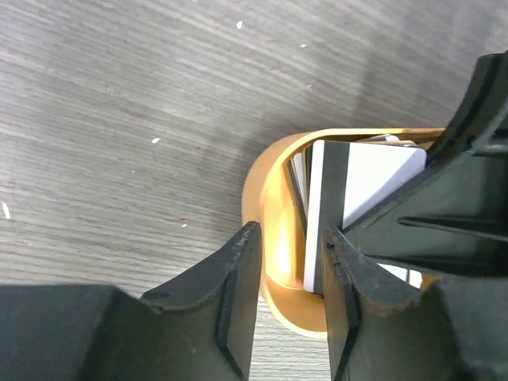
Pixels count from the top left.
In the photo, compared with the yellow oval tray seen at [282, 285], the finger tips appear higher.
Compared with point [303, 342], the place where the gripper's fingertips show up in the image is higher.
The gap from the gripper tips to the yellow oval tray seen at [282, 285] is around 1.9 inches.
